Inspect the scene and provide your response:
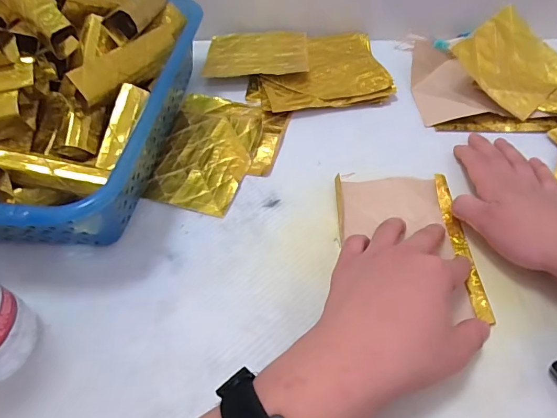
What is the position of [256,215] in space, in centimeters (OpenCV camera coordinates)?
(-2.0, 0.6, 38.3)

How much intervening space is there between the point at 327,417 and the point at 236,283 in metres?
0.156

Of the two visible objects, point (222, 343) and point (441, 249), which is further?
point (441, 249)

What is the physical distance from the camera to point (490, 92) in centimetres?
43.8

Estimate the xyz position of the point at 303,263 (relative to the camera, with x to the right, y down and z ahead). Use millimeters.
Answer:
(22, 47, 351)

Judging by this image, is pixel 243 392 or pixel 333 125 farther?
pixel 333 125

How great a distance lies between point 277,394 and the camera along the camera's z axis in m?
0.214

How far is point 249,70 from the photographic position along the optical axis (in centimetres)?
49.9

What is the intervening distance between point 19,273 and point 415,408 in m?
0.333

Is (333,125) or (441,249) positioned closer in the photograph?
(441,249)

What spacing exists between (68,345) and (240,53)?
38.3 centimetres

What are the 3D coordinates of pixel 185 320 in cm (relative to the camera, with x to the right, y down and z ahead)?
(-7.2, 8.7, 32.2)

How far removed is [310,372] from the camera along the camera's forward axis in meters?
0.218

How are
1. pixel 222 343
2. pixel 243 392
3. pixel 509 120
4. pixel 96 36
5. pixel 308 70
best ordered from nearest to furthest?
pixel 243 392
pixel 222 343
pixel 96 36
pixel 509 120
pixel 308 70

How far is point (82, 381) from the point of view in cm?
30.2

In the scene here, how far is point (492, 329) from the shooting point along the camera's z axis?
29.7cm

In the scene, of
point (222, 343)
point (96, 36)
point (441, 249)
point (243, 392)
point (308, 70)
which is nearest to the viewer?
point (243, 392)

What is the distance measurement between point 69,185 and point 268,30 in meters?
0.375

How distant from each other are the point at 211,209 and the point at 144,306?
0.107 meters

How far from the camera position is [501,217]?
0.310 meters

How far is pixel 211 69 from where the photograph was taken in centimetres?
50.4

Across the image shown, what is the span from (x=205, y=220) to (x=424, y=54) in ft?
1.182

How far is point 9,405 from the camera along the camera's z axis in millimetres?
298
